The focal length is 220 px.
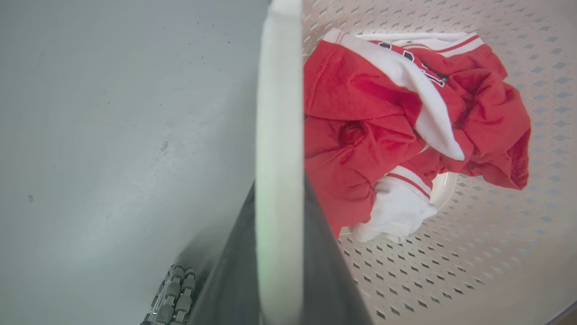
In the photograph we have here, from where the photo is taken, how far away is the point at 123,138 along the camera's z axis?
393 millimetres

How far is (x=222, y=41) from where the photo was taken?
1.349 feet

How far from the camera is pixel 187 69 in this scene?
15.93 inches

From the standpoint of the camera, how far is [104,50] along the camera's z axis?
1.204ft

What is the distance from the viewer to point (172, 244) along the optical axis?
1.424 feet

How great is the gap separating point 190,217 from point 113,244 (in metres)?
0.15

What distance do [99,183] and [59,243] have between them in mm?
136

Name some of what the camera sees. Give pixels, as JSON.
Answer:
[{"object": "white side handle", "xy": [278, 90]}]

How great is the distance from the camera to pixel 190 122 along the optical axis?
0.42m

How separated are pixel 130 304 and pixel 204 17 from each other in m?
0.58

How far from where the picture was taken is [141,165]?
40.6 cm

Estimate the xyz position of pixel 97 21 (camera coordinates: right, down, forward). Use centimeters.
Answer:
(-32.7, -23.1, 35.8)

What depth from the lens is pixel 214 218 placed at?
17.59 inches

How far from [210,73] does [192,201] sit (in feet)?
0.82

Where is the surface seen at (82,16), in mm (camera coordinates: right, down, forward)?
(-350, -239, 351)
